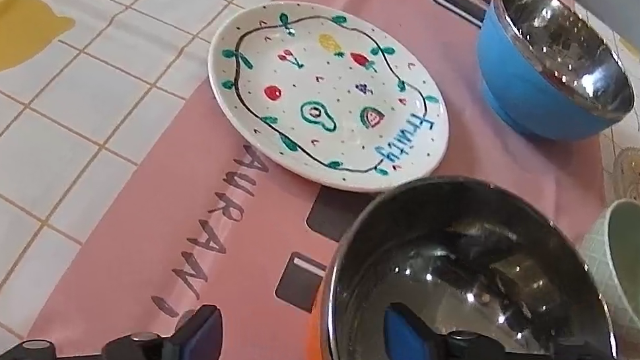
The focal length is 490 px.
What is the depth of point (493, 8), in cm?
28.7
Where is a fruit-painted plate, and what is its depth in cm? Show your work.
Position in the image: (327, 94)
Edges: (215, 35), (442, 158)
Size in pixels = √((442 - 215)² + (158 - 35)²) = 258 px
True size ≈ 14.0 cm
Distance = focal length · true size / size in pixels = 490 · 14.0 / 258 = 26.6 cm
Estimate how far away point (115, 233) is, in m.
0.196
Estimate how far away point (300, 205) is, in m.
0.231
